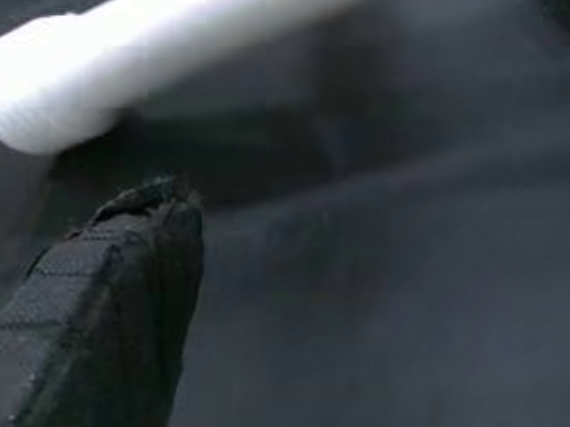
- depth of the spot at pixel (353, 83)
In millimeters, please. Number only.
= 290
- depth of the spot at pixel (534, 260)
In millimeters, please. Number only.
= 206
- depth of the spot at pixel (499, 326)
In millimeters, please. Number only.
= 200
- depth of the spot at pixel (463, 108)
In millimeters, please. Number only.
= 254
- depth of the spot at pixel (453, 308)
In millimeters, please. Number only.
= 210
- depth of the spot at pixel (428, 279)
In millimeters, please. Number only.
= 220
